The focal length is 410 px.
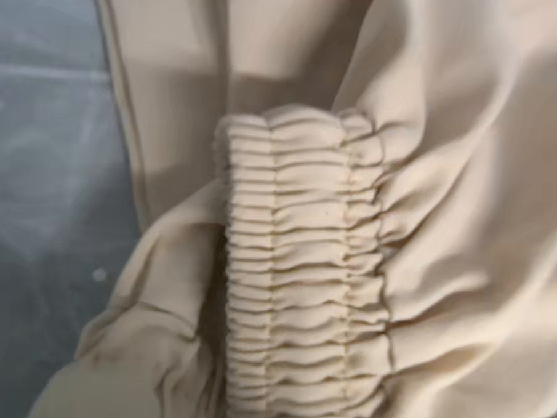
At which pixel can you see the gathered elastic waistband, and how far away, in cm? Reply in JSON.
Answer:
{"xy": [303, 283], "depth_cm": 8.8}

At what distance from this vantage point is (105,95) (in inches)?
4.30

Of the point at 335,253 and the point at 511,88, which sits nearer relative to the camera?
the point at 335,253

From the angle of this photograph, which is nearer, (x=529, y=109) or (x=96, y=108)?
(x=96, y=108)

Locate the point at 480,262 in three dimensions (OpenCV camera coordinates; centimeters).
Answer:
(5.6, 1.4, 11.0)

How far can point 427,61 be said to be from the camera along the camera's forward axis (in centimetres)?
12.1

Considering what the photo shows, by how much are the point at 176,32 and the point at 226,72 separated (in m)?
0.016

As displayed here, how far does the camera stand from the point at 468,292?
0.105m

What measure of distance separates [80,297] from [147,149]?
38mm

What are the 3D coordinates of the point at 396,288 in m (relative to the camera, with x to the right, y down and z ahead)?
(0.029, 0.018, 0.097)

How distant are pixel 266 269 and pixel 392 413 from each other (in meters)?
0.044

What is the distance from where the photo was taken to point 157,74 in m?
0.116

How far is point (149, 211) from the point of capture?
0.358 ft

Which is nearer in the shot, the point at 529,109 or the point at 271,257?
the point at 271,257

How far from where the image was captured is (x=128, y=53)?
0.113m

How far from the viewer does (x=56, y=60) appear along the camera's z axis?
0.105 meters

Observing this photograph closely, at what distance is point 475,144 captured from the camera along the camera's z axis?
4.58 inches

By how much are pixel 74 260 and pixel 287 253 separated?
0.167 ft
